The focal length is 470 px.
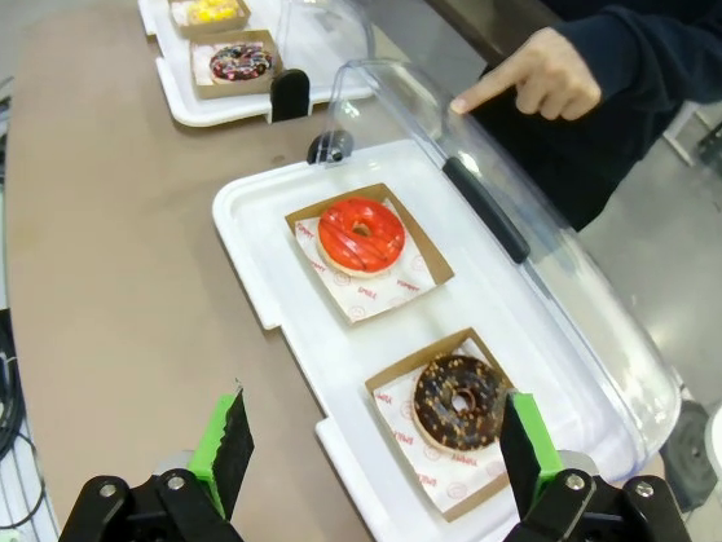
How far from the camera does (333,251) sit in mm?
475

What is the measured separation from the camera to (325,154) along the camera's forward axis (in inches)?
20.75

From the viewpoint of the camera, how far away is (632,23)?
341 mm

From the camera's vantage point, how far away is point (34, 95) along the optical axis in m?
0.569

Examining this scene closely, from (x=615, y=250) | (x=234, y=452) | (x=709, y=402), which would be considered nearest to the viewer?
(x=234, y=452)

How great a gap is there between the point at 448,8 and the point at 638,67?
23.4cm

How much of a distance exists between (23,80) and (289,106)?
472 mm

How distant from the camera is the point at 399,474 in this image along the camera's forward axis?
0.393 m

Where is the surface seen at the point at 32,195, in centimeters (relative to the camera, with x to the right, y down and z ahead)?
(-41.0, -9.5, 47.9)

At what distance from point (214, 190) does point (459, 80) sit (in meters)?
2.147

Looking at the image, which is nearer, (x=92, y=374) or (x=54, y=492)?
(x=54, y=492)

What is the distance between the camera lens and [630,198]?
2191mm

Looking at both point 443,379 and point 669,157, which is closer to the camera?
point 443,379

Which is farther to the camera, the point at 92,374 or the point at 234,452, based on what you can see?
the point at 92,374

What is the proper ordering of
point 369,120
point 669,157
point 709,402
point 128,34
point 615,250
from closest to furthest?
1. point 369,120
2. point 128,34
3. point 709,402
4. point 615,250
5. point 669,157

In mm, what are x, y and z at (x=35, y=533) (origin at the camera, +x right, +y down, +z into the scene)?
(-390, 312, 396)

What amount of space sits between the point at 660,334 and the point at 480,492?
1788 millimetres

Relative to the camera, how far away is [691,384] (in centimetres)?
160.6

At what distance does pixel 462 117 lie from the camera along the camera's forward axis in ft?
1.386

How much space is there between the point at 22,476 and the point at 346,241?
0.496m

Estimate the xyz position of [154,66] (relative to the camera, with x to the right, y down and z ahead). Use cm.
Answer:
(-32.4, -32.1, 63.8)

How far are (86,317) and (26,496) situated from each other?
0.261m

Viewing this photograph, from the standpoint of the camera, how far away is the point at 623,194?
86.35 inches
